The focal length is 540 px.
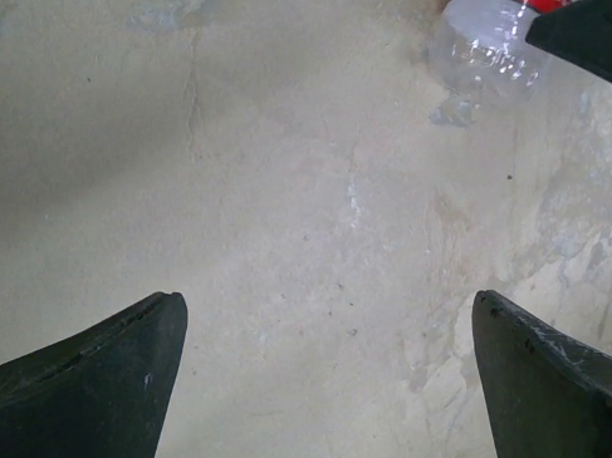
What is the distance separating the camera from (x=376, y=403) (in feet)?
1.09

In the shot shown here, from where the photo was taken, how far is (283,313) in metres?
0.30

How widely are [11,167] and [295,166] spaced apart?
5.12 inches

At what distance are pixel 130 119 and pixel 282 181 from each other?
8.0 cm

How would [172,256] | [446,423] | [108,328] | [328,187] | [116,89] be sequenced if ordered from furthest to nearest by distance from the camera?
[446,423] > [328,187] > [172,256] > [116,89] > [108,328]

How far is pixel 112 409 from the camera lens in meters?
0.11

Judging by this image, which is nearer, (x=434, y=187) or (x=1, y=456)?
(x=1, y=456)

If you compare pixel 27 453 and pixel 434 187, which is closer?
pixel 27 453

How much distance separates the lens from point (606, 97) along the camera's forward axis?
1.202 feet

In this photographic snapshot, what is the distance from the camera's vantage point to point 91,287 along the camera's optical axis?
0.26 metres

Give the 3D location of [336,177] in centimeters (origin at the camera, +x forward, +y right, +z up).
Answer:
(29.9, 1.7, 2.9)

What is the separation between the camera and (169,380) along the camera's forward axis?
0.462 ft

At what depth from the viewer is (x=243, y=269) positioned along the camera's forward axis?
0.29m

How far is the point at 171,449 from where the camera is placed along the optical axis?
11.35 inches

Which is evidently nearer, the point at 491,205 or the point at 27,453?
the point at 27,453

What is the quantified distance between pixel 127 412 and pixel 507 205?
292 millimetres

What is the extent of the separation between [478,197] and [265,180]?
140 mm

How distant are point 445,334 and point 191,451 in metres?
0.17

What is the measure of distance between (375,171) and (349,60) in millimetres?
63

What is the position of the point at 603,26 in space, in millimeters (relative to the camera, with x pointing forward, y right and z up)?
(220, 129, 88)

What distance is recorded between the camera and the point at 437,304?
1.106 ft

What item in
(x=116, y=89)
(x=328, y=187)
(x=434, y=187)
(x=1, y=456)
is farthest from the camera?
(x=434, y=187)

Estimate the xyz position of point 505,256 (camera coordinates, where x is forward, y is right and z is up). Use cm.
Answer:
(35.2, 13.4, -1.8)
